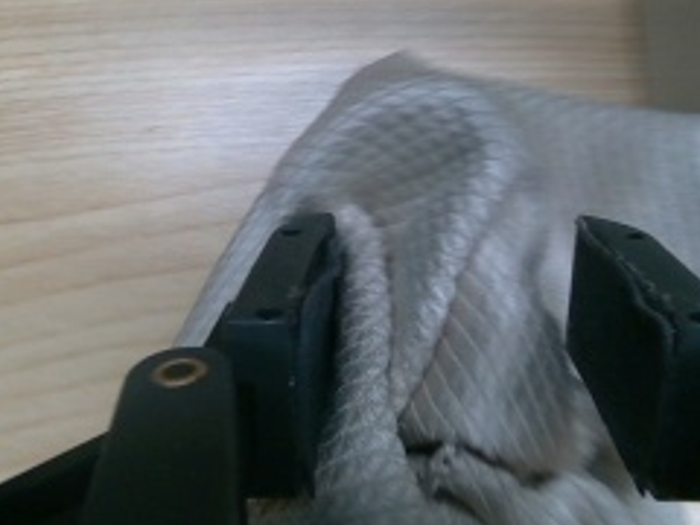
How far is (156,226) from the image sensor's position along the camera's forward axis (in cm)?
12.7

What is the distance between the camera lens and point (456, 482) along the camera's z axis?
0.314ft

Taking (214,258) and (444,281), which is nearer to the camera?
(444,281)

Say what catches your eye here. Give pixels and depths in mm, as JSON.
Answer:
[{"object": "bunched cloth", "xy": [462, 319], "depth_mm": 101}]

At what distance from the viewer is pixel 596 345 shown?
0.09 meters

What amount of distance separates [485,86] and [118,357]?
0.297ft

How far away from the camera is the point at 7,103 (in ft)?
0.43

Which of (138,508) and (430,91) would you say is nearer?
(138,508)

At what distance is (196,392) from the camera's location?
6.7 cm

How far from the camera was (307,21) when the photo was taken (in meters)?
0.13

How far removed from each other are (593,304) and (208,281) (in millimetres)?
72

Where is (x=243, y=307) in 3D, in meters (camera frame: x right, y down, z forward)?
(-0.012, 0.005, 0.076)

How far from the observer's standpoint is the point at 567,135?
0.12 metres

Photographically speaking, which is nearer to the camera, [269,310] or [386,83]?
[269,310]

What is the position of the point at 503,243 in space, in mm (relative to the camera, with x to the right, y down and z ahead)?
(26, -3, 106)

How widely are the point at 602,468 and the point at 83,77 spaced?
0.401 feet

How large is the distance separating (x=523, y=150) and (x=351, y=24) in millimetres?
49

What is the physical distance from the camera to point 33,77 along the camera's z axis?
13.1cm
